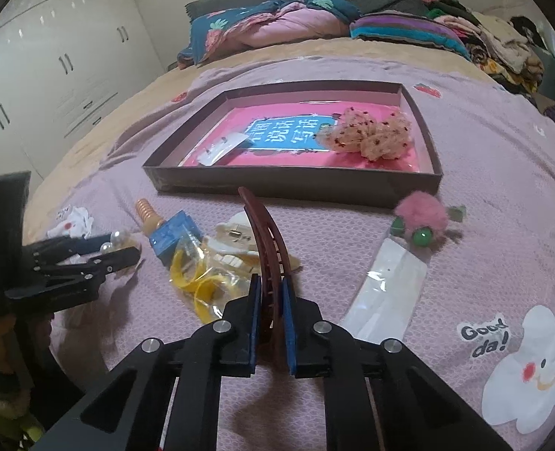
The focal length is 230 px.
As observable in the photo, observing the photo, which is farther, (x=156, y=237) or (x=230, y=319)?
(x=156, y=237)

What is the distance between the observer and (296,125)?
280 mm

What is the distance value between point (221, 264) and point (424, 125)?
0.749 ft

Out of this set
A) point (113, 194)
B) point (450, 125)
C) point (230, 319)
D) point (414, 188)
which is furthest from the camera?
point (113, 194)

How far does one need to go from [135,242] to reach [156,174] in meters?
0.082

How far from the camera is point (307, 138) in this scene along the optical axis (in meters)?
0.257

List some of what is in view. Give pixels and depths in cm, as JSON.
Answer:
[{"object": "brown tray", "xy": [299, 182], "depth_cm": 18.2}, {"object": "dark red hair clip", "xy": [264, 233], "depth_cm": 12.2}]

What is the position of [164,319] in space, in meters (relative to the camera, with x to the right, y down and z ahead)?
(-0.087, 0.072, 0.152)

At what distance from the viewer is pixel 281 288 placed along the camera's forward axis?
11.4 centimetres

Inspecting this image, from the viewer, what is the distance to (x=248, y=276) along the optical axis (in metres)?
0.143

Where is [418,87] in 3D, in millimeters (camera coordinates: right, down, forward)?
(272, -264, 322)

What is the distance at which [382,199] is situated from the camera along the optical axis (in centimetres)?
16.8

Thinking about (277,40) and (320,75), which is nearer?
(320,75)

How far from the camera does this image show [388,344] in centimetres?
6.7

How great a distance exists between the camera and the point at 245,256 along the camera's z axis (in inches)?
5.57

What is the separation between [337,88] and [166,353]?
0.375m

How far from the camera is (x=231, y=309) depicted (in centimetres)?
9.2

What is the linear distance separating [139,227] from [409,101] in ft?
1.201
